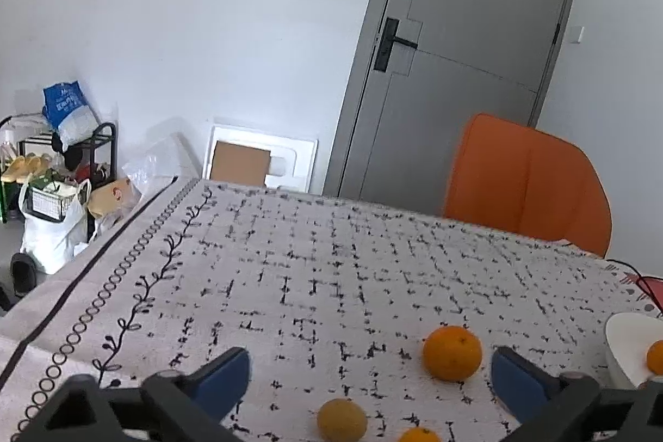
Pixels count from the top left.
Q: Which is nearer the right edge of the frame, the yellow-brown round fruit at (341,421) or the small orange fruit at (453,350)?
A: the small orange fruit
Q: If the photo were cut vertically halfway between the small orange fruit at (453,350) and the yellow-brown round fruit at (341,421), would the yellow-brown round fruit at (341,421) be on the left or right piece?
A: left
